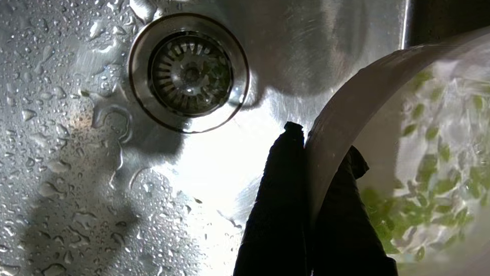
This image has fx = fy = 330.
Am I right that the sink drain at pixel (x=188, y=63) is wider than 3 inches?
Yes
